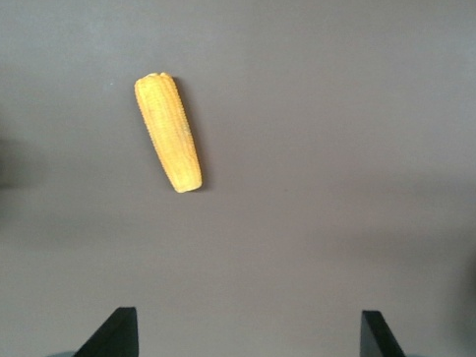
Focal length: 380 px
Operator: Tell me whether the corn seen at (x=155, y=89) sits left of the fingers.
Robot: Yes.
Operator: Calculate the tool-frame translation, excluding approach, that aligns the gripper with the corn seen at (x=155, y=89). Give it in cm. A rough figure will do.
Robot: left: 14 and up: 13
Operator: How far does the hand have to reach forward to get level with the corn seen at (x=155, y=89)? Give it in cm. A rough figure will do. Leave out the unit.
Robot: 32
